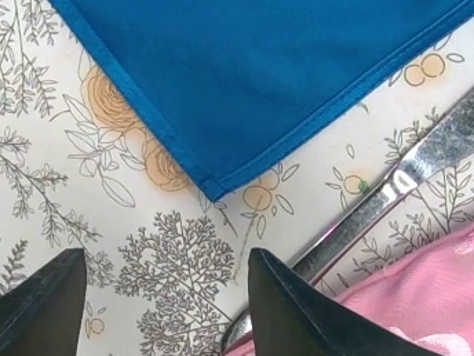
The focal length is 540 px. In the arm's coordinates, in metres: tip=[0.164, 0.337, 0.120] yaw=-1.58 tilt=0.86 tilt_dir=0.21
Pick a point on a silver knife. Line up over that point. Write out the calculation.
Silver knife: pixel (445, 145)
Spot straight below the gripper: (222, 225)
Gap right in the image ≈ 0.094 m
Gap up in the image ≈ 0.036 m
Image right, in the arm's axes = (cos(yaw), sin(yaw)) = (cos(-1.58), sin(-1.58)) = (-0.009, -1.000)
Image up, in the arm's axes = (-sin(yaw), cos(yaw)) = (1.000, -0.009)
Move = gap right × image right + gap up × image up = 0.094 × (-0.009, -1.000) + 0.036 × (1.000, -0.009) = (0.035, -0.094) m
Target = tip + move = (0.164, 0.337) + (0.035, -0.094) = (0.199, 0.243) m
Distance to move = √(0.035² + (-0.094)²) = 0.100 m
Already lined up (within 0.02 m)? 0.100 ≥ 0.02, so no
